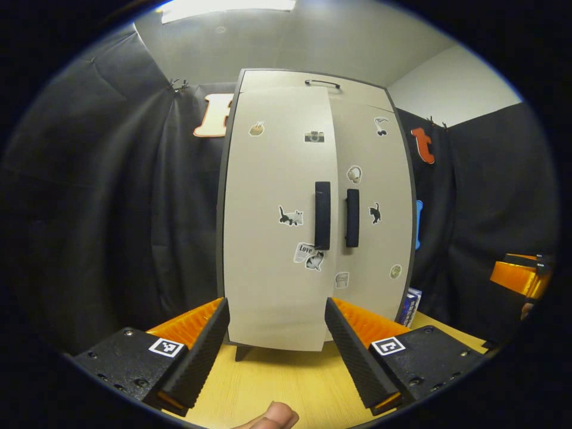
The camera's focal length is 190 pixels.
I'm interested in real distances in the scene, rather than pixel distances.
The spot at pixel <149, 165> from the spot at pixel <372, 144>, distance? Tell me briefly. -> Best guess: 83.0 cm.
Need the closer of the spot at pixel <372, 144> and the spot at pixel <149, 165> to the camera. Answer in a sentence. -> It's the spot at pixel <372, 144>.
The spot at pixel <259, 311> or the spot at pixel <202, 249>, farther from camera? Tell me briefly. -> Probably the spot at pixel <202, 249>.
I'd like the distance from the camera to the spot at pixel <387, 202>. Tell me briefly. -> Somewhere near 43.7 cm.
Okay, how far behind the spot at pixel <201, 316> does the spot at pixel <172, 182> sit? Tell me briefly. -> About 62.7 cm further away.
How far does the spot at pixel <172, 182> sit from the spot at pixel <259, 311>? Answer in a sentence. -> They're about 70.5 cm apart.
